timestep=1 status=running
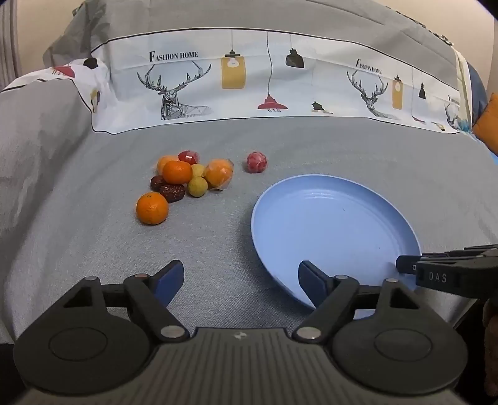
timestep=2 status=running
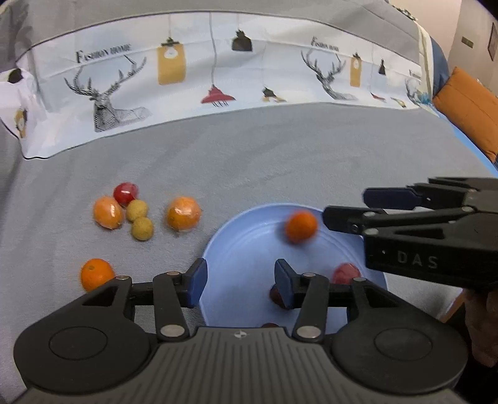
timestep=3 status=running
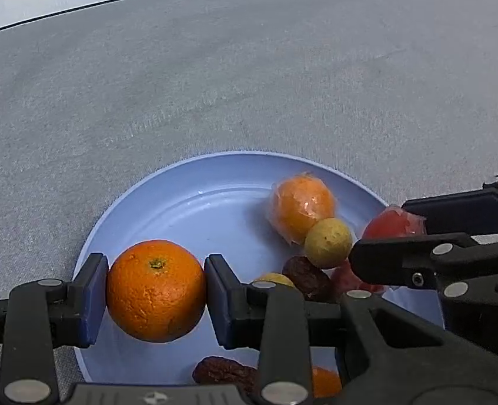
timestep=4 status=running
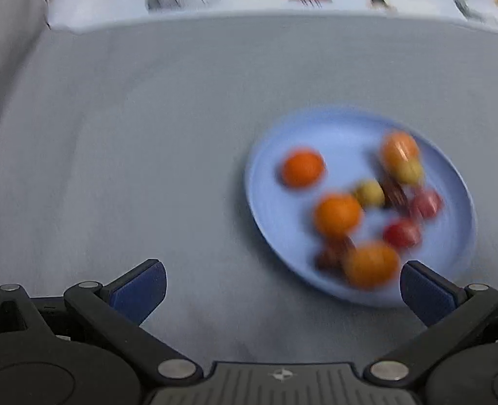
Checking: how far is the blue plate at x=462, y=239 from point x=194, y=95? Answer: Roughly 11.8 inches
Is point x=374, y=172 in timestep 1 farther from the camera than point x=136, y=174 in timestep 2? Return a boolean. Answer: True
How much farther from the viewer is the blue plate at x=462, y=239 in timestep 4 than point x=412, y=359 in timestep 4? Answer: Roughly 7.8 inches
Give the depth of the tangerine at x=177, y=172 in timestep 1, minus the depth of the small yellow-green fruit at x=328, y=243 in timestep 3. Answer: 2.5 inches
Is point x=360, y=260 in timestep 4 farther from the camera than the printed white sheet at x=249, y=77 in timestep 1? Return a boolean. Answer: False
